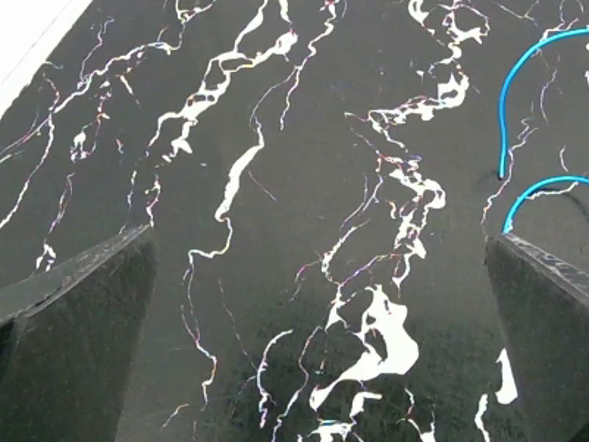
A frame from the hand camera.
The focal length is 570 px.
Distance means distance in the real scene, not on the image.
Question: For the log: distance between pixel (492,316) and pixel (489,80)? Use a full sentence.
Answer: The segment joining pixel (492,316) and pixel (489,80) has a length of 14.4 cm.

Question: Camera-to-pixel (492,316) range? Use a full sentence.
Answer: Pixel (492,316) has a depth from the camera of 24.2 cm.

Question: Taking depth into account, what's the distance between pixel (116,94) and pixel (517,151)? Use a full sentence.
Answer: Between pixel (116,94) and pixel (517,151), the distance is 22.5 cm.

Question: Looking from the camera, how much further away is pixel (116,94) than pixel (525,172)? Use a full sentence.
Answer: Pixel (116,94) is farther from the camera than pixel (525,172) by 5.3 cm.

